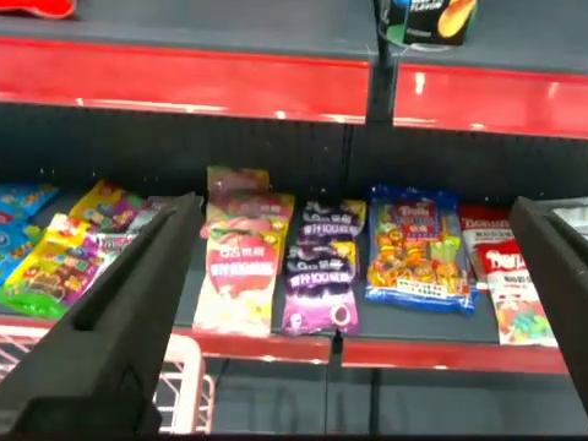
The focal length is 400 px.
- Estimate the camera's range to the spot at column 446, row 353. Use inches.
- Somewhere near 22.6 in.
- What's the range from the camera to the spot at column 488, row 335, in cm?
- Roughly 57.2 cm.
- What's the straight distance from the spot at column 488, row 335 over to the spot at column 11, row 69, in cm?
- Roughly 62.4 cm in a straight line.
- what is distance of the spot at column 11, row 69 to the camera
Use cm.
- Depth: 29.9 cm.
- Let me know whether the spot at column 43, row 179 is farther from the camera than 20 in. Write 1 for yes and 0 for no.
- 1
